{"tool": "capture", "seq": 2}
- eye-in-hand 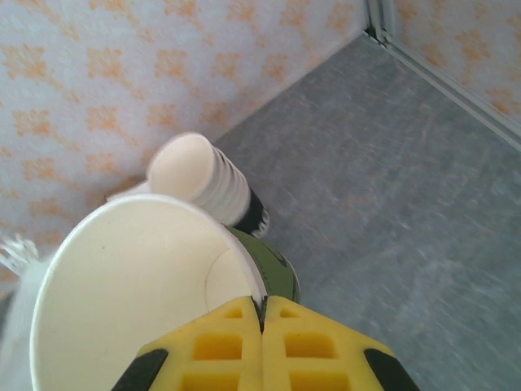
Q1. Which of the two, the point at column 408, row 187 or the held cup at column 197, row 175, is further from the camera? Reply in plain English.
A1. I'd go with the point at column 408, row 187.

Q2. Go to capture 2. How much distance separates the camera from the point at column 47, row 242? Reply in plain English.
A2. Maybe 25.9 inches.

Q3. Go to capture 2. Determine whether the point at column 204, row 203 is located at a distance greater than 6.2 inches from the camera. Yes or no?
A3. yes

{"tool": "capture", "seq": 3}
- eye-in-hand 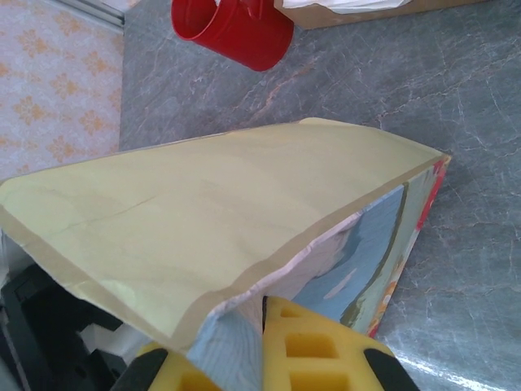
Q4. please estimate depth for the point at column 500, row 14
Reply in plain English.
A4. I'd say 10.1 inches.

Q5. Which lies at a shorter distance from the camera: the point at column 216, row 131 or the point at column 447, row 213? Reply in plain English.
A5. Going with the point at column 447, row 213.

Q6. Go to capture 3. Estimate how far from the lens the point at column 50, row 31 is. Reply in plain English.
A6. 27.0 inches from the camera.

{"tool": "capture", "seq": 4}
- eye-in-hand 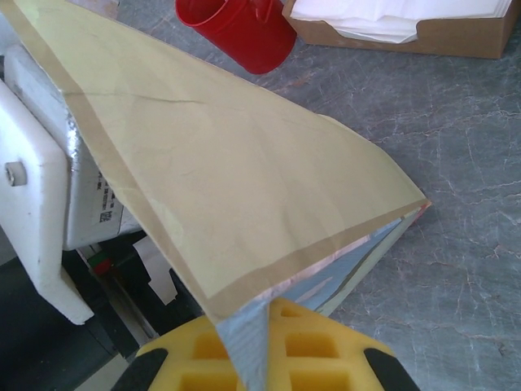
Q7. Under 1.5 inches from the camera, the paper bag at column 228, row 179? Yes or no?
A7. no

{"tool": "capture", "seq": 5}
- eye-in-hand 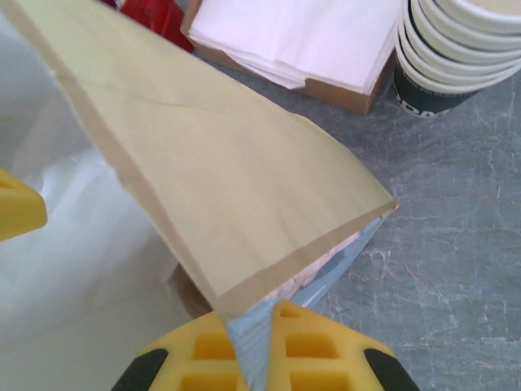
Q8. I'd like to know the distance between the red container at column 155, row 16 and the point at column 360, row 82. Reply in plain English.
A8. Somewhere around 8.1 inches.

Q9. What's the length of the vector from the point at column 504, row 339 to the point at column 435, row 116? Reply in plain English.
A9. ~8.5 inches

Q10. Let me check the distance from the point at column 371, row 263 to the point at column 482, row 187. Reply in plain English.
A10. It comes to 5.0 inches.

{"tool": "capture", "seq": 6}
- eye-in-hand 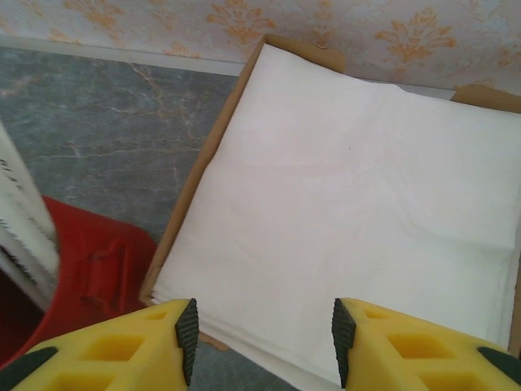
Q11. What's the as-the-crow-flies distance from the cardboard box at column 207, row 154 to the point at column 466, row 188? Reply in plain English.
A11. Straight line: 6.9 inches.

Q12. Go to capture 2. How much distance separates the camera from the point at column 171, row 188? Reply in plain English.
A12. I'd say 13.9 inches.

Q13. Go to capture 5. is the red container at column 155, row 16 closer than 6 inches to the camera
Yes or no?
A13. no

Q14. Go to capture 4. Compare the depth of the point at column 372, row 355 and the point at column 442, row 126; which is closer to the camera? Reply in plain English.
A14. That's the point at column 372, row 355.

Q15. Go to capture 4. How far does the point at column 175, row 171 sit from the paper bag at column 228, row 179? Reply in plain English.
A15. Roughly 0.5 inches in a straight line.

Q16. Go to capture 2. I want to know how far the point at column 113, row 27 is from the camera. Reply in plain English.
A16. Roughly 16.8 inches.

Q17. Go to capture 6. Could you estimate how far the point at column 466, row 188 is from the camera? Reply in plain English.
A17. The depth is 8.0 inches.

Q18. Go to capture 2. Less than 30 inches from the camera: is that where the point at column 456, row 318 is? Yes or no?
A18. yes

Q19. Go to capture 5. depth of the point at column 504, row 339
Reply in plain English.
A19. About 11.3 inches.

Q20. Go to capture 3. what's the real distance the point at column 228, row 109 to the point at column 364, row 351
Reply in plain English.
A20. Somewhere around 17.6 inches.

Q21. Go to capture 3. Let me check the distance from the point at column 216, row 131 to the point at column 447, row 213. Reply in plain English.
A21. Straight line: 13.3 inches.

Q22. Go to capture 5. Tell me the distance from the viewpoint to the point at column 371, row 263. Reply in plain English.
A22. About 12.6 inches from the camera.

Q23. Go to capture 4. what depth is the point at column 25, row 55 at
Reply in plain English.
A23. Somewhere near 2.8 inches.

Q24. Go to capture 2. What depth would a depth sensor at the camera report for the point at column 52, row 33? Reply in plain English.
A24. 15.9 inches.

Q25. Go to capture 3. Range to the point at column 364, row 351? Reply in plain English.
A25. Depth: 2.4 inches.

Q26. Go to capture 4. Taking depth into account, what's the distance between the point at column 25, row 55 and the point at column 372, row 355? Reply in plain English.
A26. Just about 3.9 inches.

